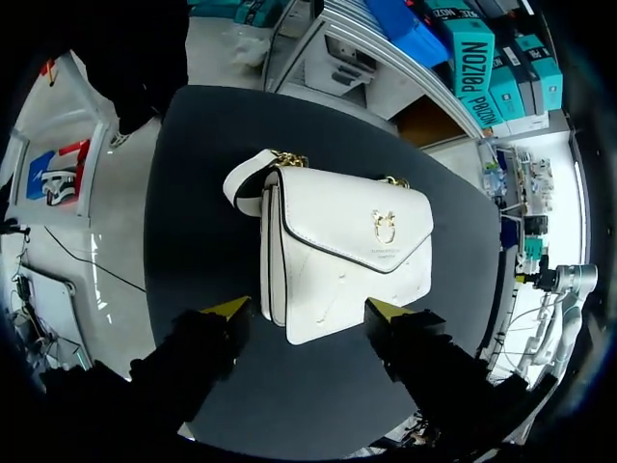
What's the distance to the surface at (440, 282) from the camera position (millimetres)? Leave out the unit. 335
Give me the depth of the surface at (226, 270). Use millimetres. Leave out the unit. 171
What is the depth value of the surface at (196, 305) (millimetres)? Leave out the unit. 157
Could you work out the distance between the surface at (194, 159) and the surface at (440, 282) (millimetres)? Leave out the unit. 440
